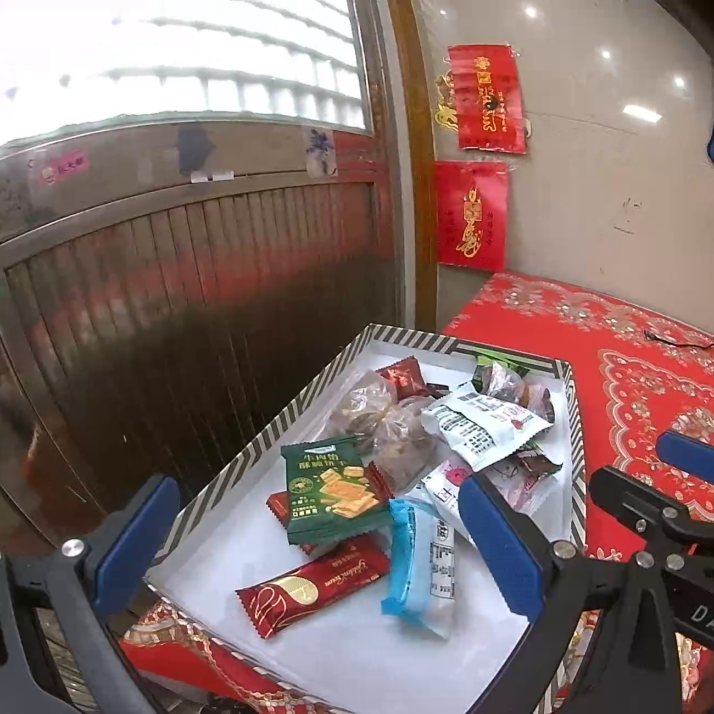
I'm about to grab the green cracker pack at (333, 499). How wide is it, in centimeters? The green cracker pack at (333, 499): about 4.8 cm.
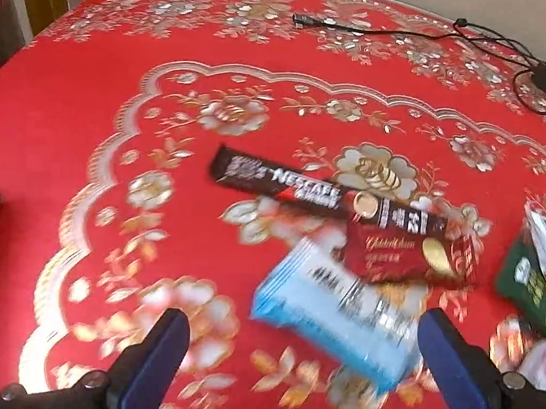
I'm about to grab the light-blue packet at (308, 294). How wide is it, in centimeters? The light-blue packet at (308, 294): about 3.5 cm.
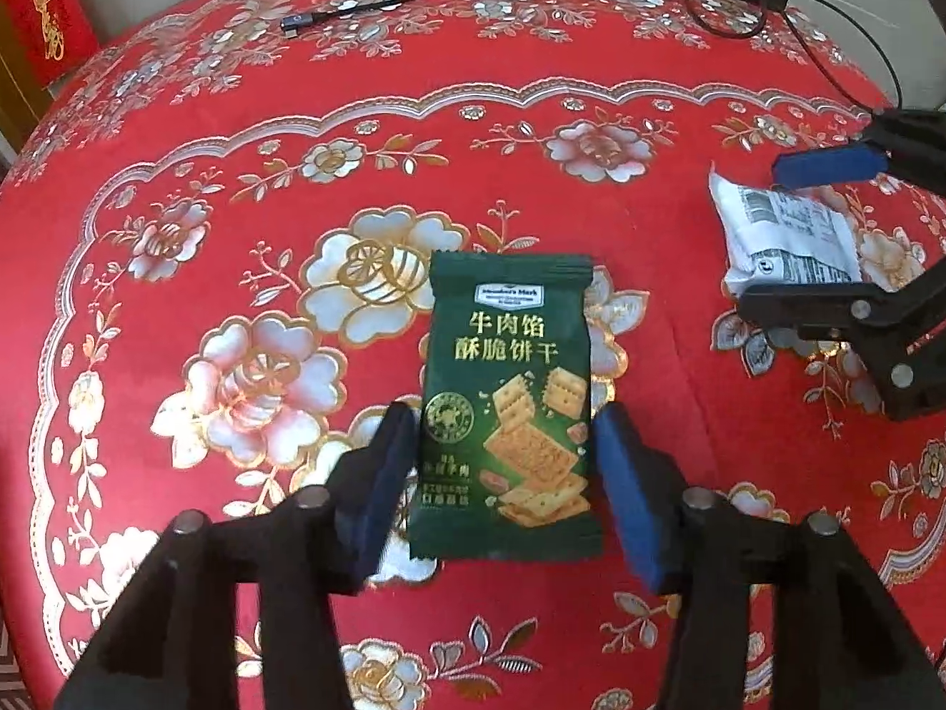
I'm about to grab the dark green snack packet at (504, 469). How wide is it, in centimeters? The dark green snack packet at (504, 469): about 4.6 cm.
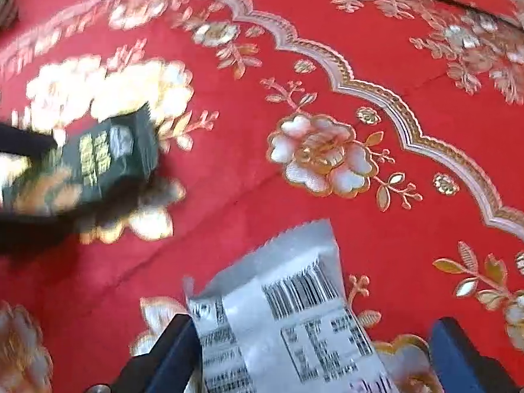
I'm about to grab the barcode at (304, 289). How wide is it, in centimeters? The barcode at (304, 289): about 1.2 cm.
